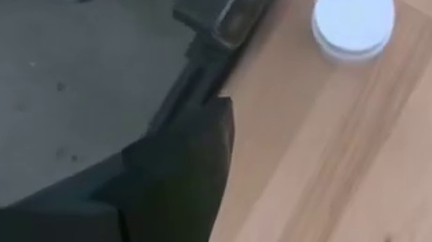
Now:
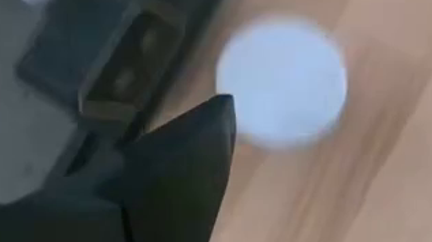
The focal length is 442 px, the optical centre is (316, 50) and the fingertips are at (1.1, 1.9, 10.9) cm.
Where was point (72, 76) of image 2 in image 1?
[210, 13]
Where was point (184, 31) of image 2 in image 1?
out of view
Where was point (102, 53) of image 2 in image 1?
out of view
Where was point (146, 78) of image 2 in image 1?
[247, 23]
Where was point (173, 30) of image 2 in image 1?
out of view
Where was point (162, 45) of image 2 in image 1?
[259, 0]
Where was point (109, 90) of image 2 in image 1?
[227, 26]
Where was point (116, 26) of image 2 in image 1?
out of view
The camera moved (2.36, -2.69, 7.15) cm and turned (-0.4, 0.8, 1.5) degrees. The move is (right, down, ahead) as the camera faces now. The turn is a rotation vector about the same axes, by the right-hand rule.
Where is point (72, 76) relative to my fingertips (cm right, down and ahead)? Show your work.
In image 1: (210, 13)
Lens distortion: small
Corrected for the turn = (210, 13) rotated by (0.4, -0.8, -1.5) degrees = (202, 13)
Disparity in x = 202 - 72 = 130 px
Pixels from centre = 202 - 316 = -114 px
Depth = (focal length * move right - pixels from centre * move ahead) / disparity = (442 * 2.36 - (-114) * 7.15) / 130 = (1043.12 - (-815.1)) / 130 = 1858.22 / 130 = 14.3 cm
Right of the camera = (x - centre x) * depth / focal length = (72 - 316) * 14.3 / 442 = -7.9 cm
Down from the camera = (y - centre y) * depth / focal length = (76 - 50) * 14.3 / 442 = 0.8 cm
From the fingertips = (right, down, depth) - fingertips = (-7.9, 0.8, 14.3) - (1.1, 1.9, 10.9) = (-9.0, -1.1, 3.4) cm
Between the fingers? no
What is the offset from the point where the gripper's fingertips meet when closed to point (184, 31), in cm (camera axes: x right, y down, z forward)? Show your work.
In image 1: out of view, so can't triangulate
Depth by eye: about 18.5 cm
Right of the camera = (x - centre x) * depth / focal length = (184 - 316) * 18.5 / 442 = -5.5 cm
Down from the camera = (y - centre y) * depth / focal length = (31 - 50) * 18.5 / 442 = -0.8 cm
From the fingertips = (right, down, depth) - fingertips = (-5.5, -0.8, 18.5) - (1.1, 1.9, 10.9) = (-6.6, -2.7, 7.6) cm
Between the fingers? no
